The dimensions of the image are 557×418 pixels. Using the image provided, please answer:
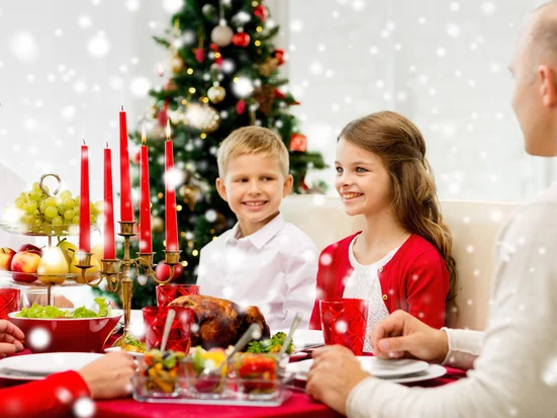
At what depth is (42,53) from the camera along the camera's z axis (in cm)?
438

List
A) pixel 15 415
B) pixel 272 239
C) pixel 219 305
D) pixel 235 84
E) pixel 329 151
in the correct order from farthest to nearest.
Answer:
pixel 329 151, pixel 235 84, pixel 272 239, pixel 219 305, pixel 15 415

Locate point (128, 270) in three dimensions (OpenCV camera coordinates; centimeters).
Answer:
(-34, 14, 175)

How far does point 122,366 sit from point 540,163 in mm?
3407

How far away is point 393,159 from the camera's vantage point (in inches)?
97.6

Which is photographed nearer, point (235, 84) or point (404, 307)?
point (404, 307)

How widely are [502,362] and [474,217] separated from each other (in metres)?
1.15

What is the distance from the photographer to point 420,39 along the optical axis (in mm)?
4851

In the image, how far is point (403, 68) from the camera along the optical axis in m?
4.96

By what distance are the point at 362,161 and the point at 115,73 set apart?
269 centimetres

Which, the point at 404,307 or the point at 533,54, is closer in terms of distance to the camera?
the point at 533,54

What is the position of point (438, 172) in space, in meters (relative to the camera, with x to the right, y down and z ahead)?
(0.99, -0.23, 4.73)

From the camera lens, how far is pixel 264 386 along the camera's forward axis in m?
1.23

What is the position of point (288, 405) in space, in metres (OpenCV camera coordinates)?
(0.02, 0.32, 1.25)

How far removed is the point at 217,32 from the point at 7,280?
8.36 feet

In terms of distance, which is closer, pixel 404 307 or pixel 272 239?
pixel 404 307

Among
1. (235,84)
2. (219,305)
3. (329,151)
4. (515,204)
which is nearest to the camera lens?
(219,305)

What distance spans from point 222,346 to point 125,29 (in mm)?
3695

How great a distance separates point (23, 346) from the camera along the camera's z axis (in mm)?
1737

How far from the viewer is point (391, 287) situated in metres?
2.34

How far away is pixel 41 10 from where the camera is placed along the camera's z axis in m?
4.38

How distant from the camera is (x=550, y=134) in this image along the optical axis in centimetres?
129

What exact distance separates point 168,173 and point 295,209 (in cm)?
144
